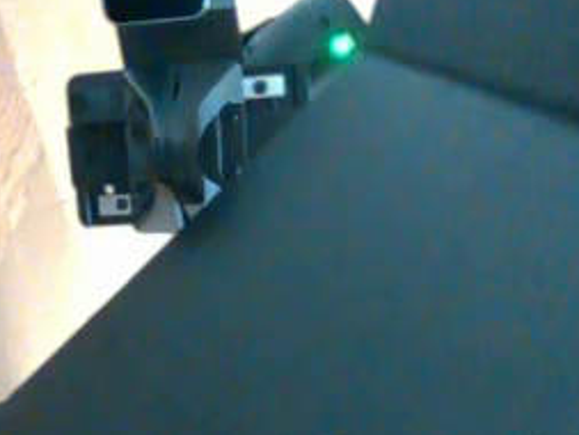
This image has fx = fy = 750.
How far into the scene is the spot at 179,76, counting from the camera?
About 29.0 cm
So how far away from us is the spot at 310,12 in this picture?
About 39.7 cm
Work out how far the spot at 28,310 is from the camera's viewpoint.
About 62.7 cm
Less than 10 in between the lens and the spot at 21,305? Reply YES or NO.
NO
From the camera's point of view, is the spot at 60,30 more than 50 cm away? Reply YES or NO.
YES
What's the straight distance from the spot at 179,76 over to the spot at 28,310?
About 40.8 cm
